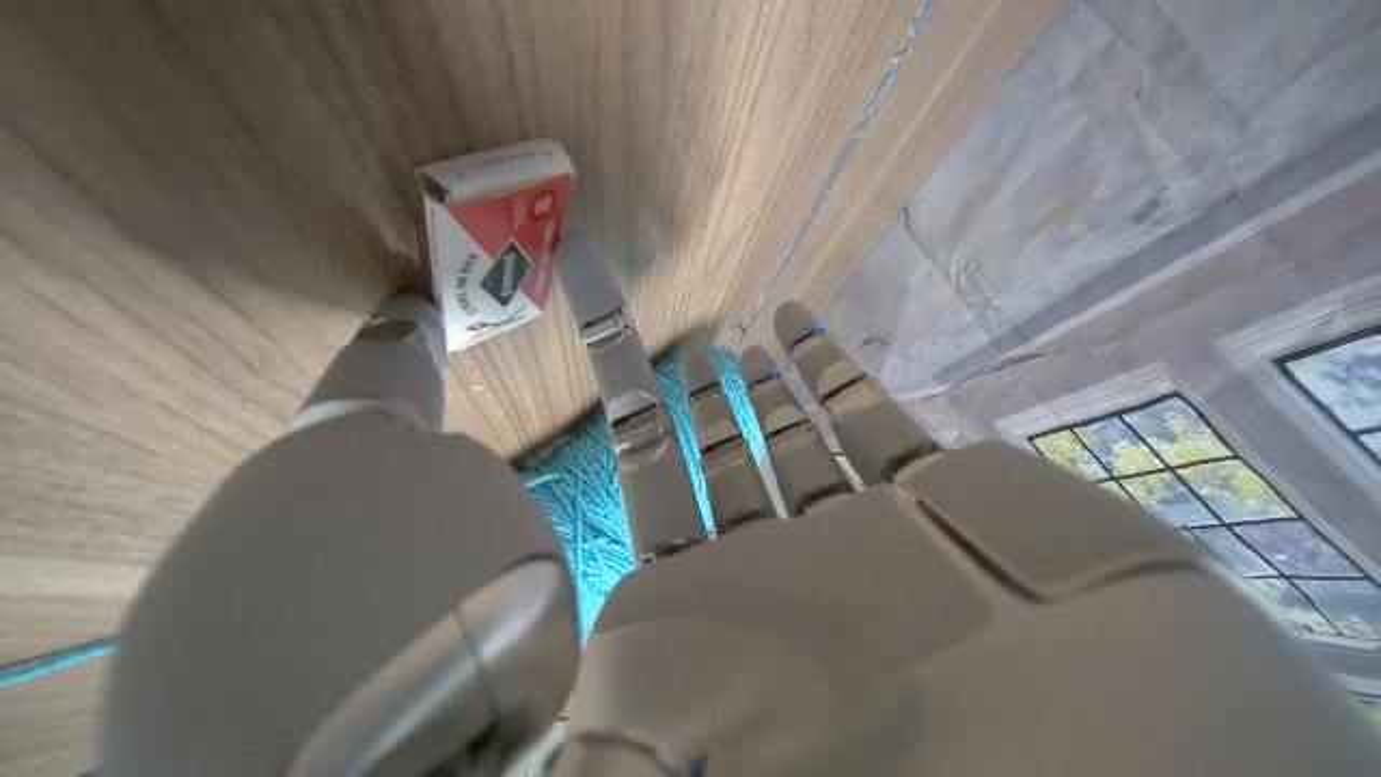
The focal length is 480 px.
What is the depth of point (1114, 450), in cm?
51.1
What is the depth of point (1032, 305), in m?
0.50
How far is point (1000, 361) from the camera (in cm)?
56.3
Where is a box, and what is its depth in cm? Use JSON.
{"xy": [497, 193], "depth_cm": 11.1}
